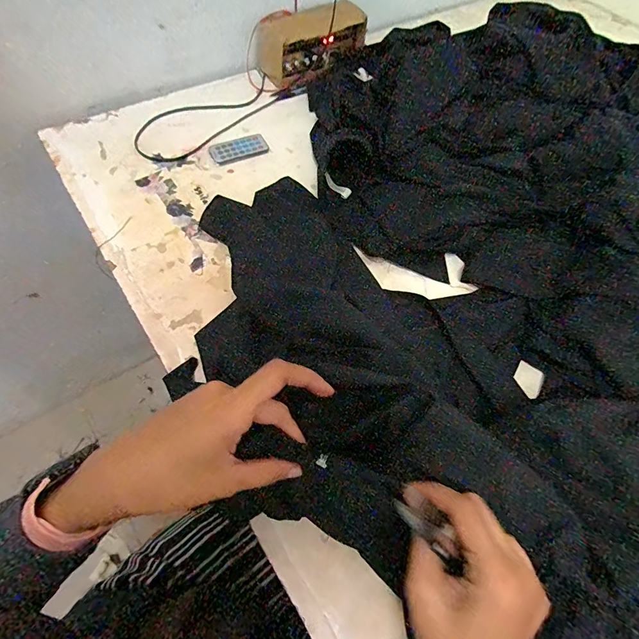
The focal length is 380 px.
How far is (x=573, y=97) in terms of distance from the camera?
1.795ft

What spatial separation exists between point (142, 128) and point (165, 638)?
639 mm

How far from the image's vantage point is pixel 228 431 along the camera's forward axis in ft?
0.763

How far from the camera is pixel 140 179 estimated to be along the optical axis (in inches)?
20.66

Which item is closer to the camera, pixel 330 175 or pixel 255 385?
pixel 255 385

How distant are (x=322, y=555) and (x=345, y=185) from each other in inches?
17.20

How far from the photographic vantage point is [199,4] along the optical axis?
571 millimetres

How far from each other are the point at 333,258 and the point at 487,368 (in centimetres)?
22.3

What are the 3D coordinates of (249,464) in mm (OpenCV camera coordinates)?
(-47, 98, 256)

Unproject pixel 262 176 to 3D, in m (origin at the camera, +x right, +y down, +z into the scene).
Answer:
(-0.082, -0.207, 0.548)

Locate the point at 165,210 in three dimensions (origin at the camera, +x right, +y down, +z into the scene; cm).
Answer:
(-20.6, -14.6, 50.6)

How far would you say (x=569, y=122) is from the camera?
0.533 metres

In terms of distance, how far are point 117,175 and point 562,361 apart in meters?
0.612

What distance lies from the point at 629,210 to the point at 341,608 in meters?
0.561

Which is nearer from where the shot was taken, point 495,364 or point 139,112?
point 495,364

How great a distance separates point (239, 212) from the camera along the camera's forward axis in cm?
48.5

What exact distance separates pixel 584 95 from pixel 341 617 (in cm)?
71.7

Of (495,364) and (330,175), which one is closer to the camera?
(495,364)

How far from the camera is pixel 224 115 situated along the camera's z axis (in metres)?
0.599

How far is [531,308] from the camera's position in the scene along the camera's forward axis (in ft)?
1.498

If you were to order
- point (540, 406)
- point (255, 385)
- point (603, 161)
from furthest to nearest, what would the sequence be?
point (603, 161) > point (540, 406) > point (255, 385)

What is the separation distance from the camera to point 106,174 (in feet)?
1.714

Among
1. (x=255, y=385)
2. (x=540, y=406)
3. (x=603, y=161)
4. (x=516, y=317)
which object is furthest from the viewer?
(x=603, y=161)
